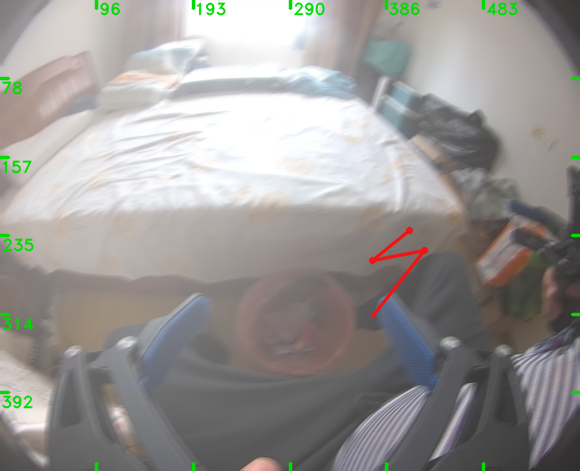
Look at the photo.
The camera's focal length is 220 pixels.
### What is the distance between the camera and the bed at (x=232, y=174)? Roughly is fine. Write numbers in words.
five hundred six millimetres

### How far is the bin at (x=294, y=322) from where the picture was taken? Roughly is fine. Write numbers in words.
seven hundred seven millimetres

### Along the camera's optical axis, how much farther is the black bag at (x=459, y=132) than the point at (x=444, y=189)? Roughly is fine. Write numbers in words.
four hundred forty-nine millimetres

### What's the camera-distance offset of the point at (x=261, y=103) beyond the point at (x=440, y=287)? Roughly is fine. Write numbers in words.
five hundred eighteen millimetres

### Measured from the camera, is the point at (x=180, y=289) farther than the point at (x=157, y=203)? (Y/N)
Y

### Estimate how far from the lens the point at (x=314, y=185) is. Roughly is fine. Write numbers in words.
five hundred five millimetres

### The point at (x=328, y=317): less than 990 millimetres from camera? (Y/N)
Y

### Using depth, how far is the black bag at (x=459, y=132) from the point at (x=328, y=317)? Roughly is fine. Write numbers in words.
one thousand four hundred fifty-six millimetres

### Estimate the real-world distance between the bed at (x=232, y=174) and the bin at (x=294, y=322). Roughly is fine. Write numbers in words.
five hundred four millimetres

